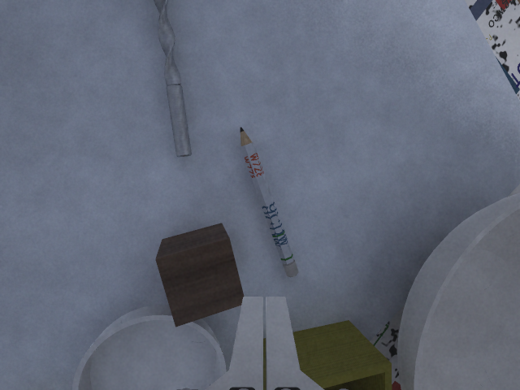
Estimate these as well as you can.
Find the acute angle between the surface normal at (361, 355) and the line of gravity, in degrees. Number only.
90
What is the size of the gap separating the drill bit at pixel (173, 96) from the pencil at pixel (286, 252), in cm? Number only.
3.0
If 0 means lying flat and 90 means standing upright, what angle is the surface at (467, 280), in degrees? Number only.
0
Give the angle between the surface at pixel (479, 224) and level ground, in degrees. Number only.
82
